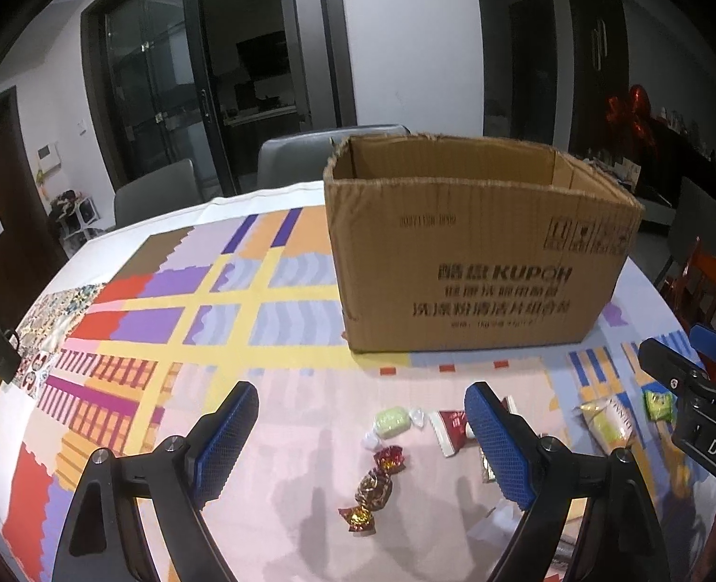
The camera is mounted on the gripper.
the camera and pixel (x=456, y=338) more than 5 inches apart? Yes
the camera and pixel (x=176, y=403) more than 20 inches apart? No
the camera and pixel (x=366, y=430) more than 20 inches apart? No
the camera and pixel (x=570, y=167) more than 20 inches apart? No
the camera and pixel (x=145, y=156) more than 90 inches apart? No
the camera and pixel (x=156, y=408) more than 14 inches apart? No
